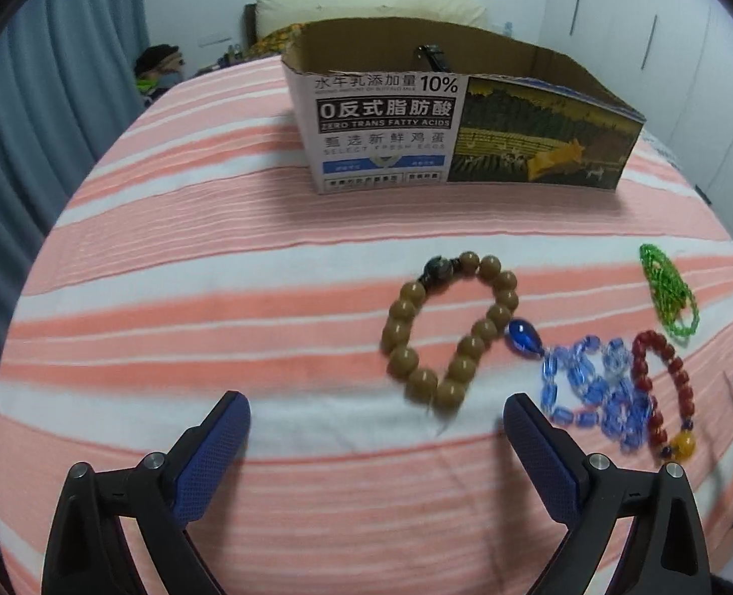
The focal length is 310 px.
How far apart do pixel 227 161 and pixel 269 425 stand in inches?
8.17

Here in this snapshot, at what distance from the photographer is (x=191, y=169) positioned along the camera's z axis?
0.706ft

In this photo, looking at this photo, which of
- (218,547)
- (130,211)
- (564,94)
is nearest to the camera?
(218,547)

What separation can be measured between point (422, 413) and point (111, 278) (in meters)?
0.199

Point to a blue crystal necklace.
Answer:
(586,387)

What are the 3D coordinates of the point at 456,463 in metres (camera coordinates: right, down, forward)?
(0.033, 0.061, 0.100)

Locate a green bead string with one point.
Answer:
(672, 291)

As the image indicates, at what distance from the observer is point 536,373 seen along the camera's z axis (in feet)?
0.391

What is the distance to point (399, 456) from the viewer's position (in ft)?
0.336

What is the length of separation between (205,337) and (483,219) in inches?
6.51

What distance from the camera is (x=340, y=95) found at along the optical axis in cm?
13.4

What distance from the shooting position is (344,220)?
17.3cm

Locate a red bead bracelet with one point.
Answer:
(661,390)

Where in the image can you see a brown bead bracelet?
[451,331]

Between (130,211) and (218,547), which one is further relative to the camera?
(130,211)

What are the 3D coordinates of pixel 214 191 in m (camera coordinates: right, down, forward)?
(-0.108, -0.076, 0.193)

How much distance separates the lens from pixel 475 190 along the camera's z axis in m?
0.191

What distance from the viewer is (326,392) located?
11.7cm

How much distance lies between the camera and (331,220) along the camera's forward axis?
173 millimetres

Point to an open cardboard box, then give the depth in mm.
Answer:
(458, 130), 159 mm

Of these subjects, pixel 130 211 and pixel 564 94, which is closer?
pixel 564 94

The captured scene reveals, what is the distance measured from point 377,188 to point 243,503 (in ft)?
0.604

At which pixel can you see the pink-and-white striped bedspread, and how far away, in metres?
(226, 326), 0.133 metres
